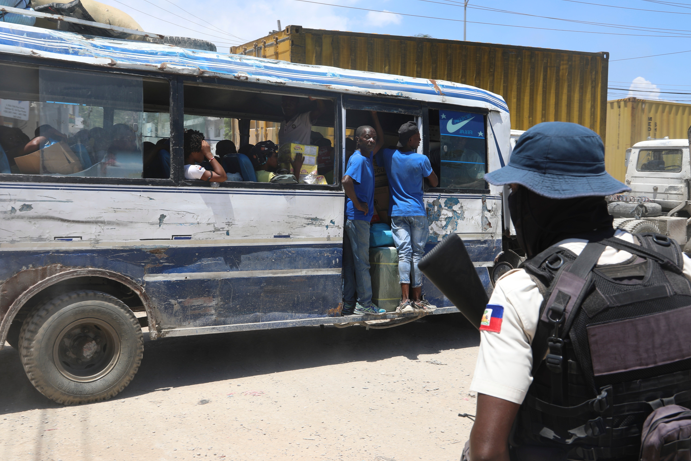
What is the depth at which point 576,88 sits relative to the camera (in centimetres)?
1122

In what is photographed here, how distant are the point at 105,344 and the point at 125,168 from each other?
134 cm

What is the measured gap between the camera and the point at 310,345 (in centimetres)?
568

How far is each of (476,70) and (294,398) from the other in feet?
25.8

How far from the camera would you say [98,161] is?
4049 mm

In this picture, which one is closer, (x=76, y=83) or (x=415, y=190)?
(x=76, y=83)

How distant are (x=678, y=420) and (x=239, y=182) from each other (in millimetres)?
3706

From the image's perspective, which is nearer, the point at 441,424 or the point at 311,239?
the point at 441,424

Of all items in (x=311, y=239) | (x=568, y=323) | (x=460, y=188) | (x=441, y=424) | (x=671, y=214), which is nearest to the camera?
(x=568, y=323)

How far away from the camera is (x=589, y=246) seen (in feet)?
4.57

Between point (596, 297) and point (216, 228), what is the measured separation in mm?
3489

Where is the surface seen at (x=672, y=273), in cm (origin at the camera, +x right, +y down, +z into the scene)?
(83, 11, 141)

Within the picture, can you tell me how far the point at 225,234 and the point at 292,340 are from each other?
1.84m

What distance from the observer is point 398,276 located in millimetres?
5380

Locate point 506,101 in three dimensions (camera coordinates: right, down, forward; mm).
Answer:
(3110, -2493, 10752)

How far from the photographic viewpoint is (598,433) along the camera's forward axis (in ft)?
4.29

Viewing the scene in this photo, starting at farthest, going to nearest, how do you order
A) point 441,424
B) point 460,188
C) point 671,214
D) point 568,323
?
point 671,214 > point 460,188 > point 441,424 > point 568,323

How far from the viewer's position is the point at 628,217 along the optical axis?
1072 cm

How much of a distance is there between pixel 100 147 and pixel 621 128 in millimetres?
15406

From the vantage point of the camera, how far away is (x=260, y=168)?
16.7 ft

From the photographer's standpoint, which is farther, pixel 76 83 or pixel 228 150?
pixel 228 150

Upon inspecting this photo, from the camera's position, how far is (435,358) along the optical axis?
536 centimetres

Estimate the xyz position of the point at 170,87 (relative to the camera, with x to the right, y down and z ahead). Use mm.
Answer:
(-1351, -1108, 4286)
